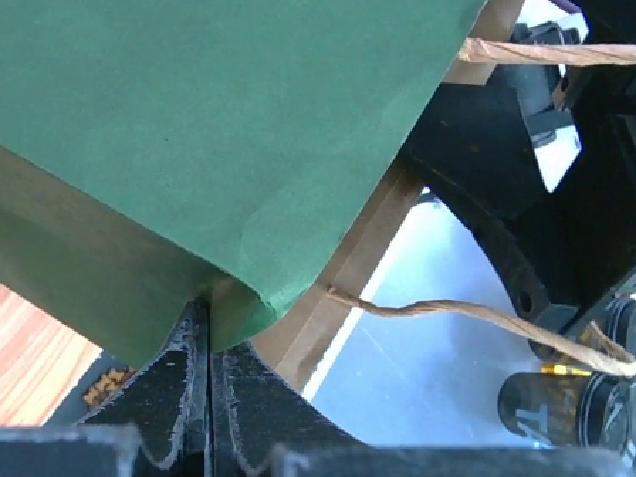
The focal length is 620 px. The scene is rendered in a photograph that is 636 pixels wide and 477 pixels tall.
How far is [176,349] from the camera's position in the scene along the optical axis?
10.5cm

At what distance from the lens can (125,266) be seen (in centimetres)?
13.7

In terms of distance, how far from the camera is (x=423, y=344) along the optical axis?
59.3 cm

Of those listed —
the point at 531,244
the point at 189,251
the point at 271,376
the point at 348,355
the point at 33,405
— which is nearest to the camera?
the point at 271,376

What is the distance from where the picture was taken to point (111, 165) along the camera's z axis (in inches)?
4.89

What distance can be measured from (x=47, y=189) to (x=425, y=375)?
20.06 inches

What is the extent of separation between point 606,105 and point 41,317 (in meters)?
0.288

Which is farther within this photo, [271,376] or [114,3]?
[114,3]

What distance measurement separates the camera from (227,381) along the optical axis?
0.093 meters

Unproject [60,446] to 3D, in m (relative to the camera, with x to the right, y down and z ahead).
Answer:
(-0.014, 0.011, 0.031)

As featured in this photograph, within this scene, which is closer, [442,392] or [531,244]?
[531,244]

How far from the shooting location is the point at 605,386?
0.617 metres

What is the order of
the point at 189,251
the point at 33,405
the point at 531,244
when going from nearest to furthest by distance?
the point at 189,251
the point at 531,244
the point at 33,405

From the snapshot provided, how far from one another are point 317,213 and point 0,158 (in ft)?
0.234

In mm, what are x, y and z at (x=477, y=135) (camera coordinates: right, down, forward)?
(60, -40, 249)

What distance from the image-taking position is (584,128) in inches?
8.81

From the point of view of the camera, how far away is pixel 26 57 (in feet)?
0.425

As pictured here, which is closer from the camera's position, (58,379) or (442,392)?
(58,379)

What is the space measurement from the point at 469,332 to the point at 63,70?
572 millimetres

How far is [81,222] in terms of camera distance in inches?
5.17

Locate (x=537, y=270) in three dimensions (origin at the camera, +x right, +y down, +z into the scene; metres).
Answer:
(0.072, 0.011, 0.221)

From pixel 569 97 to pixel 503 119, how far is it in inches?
1.08

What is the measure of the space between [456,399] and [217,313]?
1.789ft
